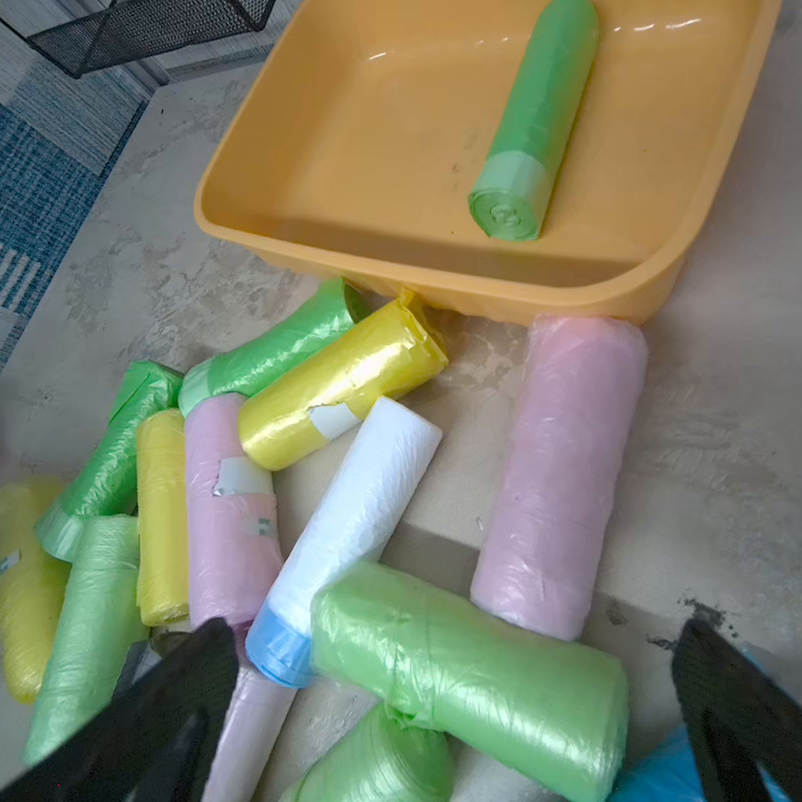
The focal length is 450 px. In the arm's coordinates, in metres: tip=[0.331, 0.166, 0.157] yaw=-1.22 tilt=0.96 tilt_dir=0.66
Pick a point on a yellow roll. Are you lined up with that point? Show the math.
Yellow roll: pixel (389, 355)
Going straight down, the gripper lands at: (562, 640)
Gap right in the picture ≈ -0.083 m
Gap up in the picture ≈ 0.135 m
Picture right, in the arm's axes = (cos(yaw), sin(yaw)) = (cos(-1.22), sin(-1.22)) = (0.344, -0.939)
Picture up, in the arm's axes = (-sin(yaw), cos(yaw)) = (0.939, 0.344)
Move = gap right × picture right + gap up × picture up = -0.083 × (0.344, -0.939) + 0.135 × (0.939, 0.344) = (0.098, 0.124) m
New position = tip + move = (0.331, 0.166) + (0.098, 0.124) = (0.429, 0.290) m
Distance to move = √(0.098² + 0.124²) = 0.158 m
Lined up (within 0.02 m)? 0.158 ≥ 0.02, so no
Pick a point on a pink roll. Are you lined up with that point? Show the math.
Pink roll: pixel (585, 363)
Going straight down, the gripper lands at: (562, 640)
Gap right in the picture ≈ 0.023 m
Gap up in the picture ≈ 0.108 m
Picture right, in the arm's axes = (cos(yaw), sin(yaw)) = (cos(-1.22), sin(-1.22)) = (0.344, -0.939)
Picture up, in the arm's axes = (-sin(yaw), cos(yaw)) = (0.939, 0.344)
Move = gap right × picture right + gap up × picture up = 0.023 × (0.344, -0.939) + 0.108 × (0.939, 0.344) = (0.109, 0.016) m
New position = tip + move = (0.331, 0.166) + (0.109, 0.016) = (0.440, 0.182) m
Distance to move = √(0.109² + 0.016²) = 0.110 m
Lined up (within 0.02 m)? 0.110 ≥ 0.02, so no
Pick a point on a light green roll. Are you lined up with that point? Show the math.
Light green roll: pixel (509, 198)
Going straight down, the gripper lands at: (562, 640)
Gap right in the picture ≈ -0.006 m
Gap up in the picture ≈ 0.212 m
Picture right, in the arm's axes = (cos(yaw), sin(yaw)) = (cos(-1.22), sin(-1.22)) = (0.344, -0.939)
Picture up, in the arm's axes = (-sin(yaw), cos(yaw)) = (0.939, 0.344)
Move = gap right × picture right + gap up × picture up = -0.006 × (0.344, -0.939) + 0.212 × (0.939, 0.344) = (0.197, 0.079) m
New position = tip + move = (0.331, 0.166) + (0.197, 0.079) = (0.528, 0.245) m
Distance to move = √(0.197² + 0.079²) = 0.212 m
Lined up (within 0.02 m)? 0.212 ≥ 0.02, so no
